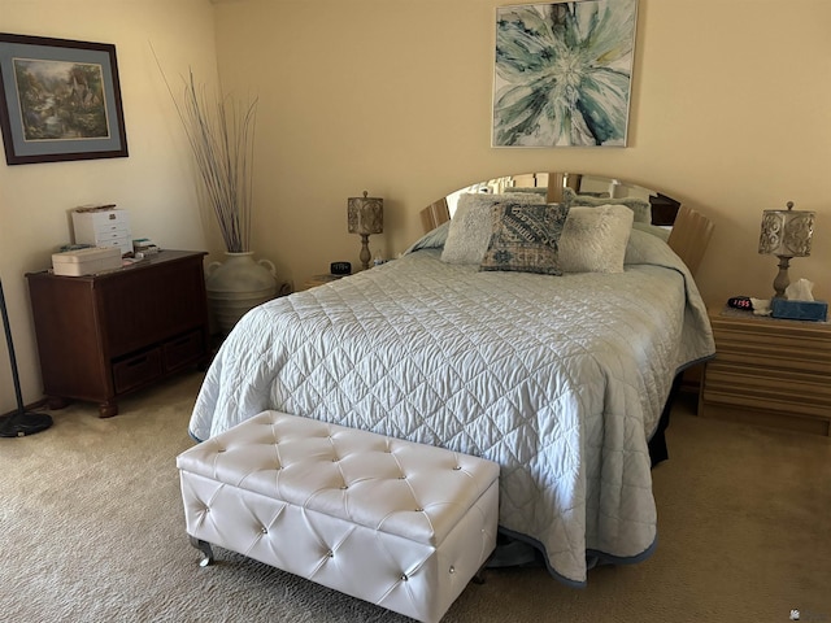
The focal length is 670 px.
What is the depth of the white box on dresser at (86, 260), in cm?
337.3
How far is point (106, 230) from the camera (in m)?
3.629
